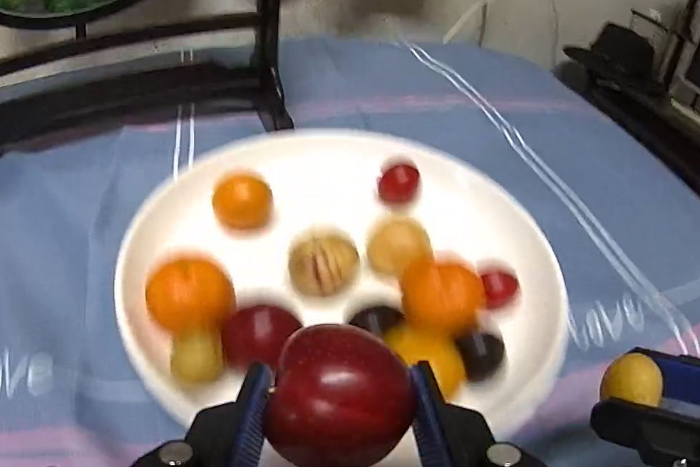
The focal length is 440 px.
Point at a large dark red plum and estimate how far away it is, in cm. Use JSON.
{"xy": [338, 403], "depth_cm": 9.3}
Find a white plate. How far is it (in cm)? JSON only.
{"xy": [175, 228], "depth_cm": 25.8}
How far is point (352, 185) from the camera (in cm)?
31.5
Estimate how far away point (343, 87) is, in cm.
44.6
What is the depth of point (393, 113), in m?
0.410
